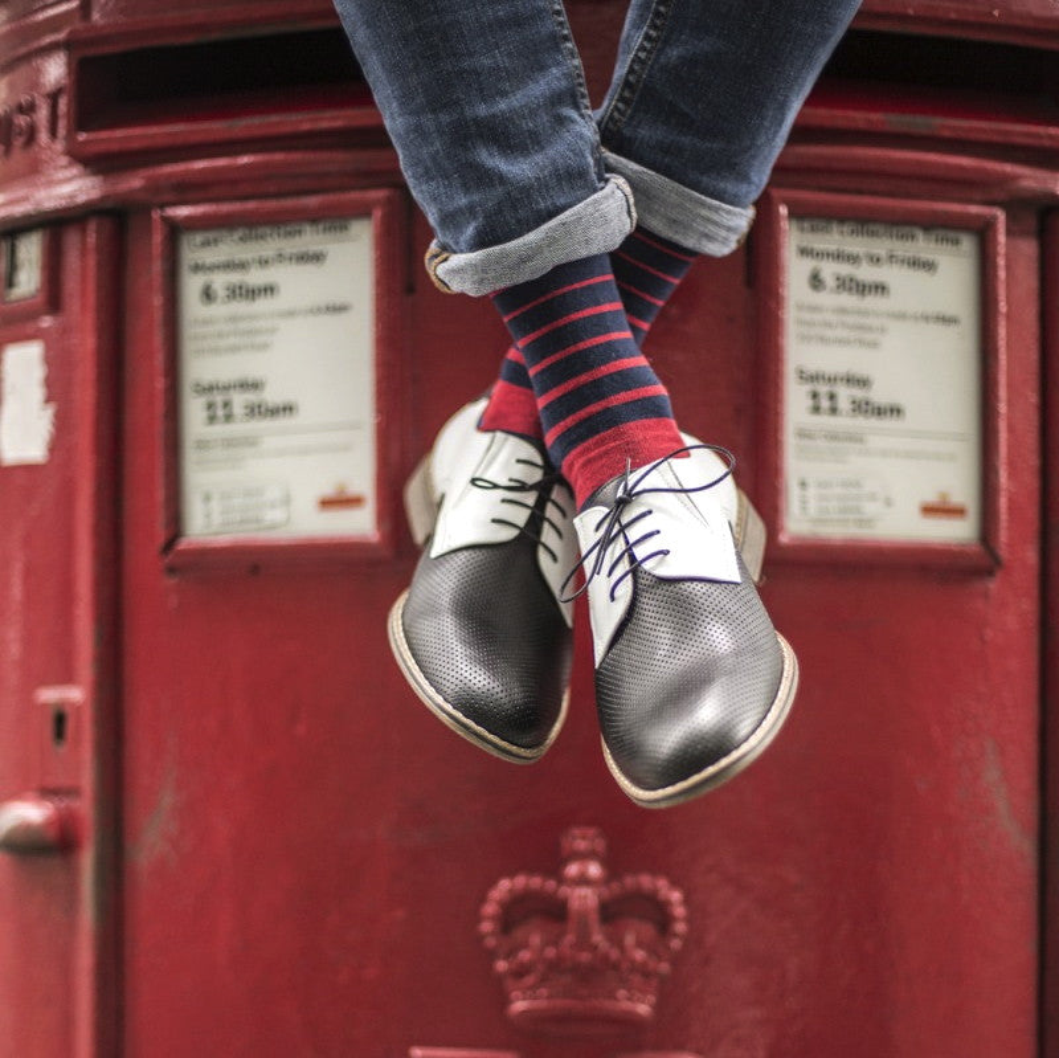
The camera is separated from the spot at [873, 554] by 1.29 metres.
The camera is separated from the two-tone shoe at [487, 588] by 1.14 metres.
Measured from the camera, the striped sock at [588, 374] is 1.09 metres away.
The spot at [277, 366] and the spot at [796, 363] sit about 0.35 metres from each other.
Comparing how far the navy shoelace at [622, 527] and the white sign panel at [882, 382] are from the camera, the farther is the white sign panel.
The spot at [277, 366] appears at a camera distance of 1.33 metres.
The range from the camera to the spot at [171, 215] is 1.33 metres.
